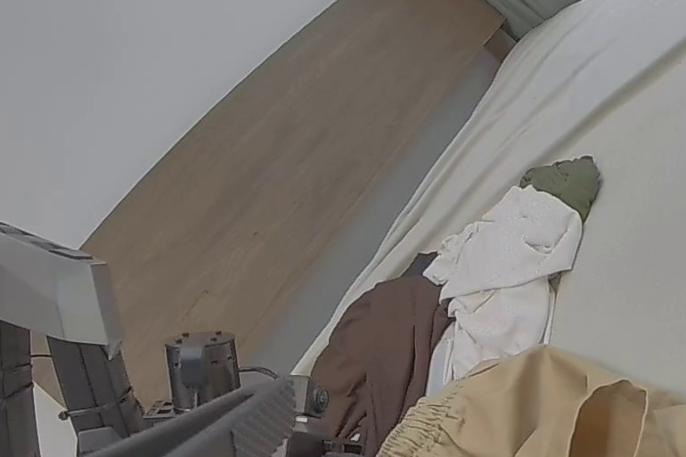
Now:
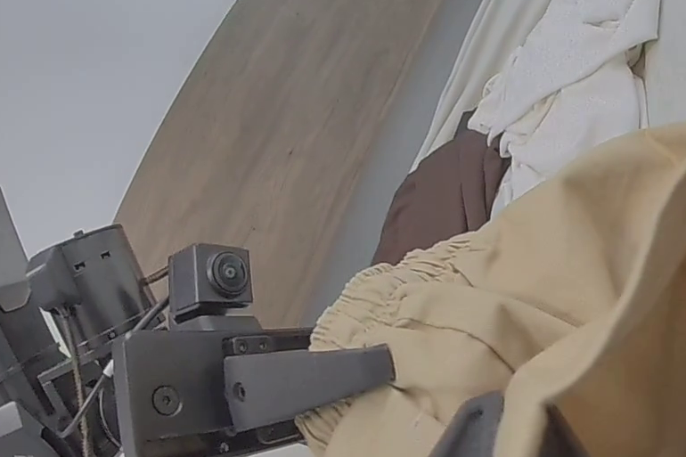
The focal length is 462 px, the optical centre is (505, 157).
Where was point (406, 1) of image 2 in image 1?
[385, 124]
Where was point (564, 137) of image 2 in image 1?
[496, 323]
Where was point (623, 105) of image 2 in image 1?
[537, 313]
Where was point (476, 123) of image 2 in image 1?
[431, 273]
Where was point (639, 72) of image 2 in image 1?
[553, 287]
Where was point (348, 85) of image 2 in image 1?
[318, 187]
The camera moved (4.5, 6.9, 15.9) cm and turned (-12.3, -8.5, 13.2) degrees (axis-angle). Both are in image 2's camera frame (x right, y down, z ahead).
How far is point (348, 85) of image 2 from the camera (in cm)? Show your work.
Match in image 1: (318, 187)
Lens distortion: too large to triangulate
Depth ~ 88.9 cm
